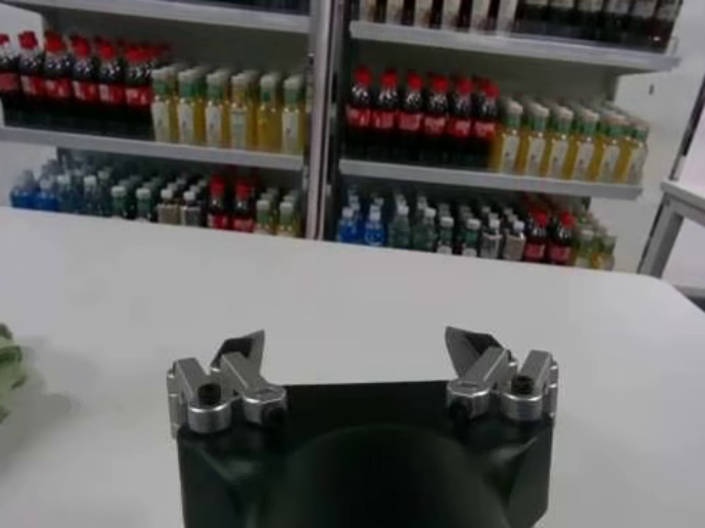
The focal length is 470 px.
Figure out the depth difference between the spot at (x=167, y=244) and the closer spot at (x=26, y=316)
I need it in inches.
6.0 inches.

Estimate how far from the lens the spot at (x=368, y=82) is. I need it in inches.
50.3 inches.

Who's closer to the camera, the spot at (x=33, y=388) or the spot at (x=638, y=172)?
The spot at (x=33, y=388).

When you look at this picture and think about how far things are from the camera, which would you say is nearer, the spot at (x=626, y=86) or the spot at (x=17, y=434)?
The spot at (x=17, y=434).

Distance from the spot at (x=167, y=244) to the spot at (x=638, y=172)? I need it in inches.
51.6 inches.

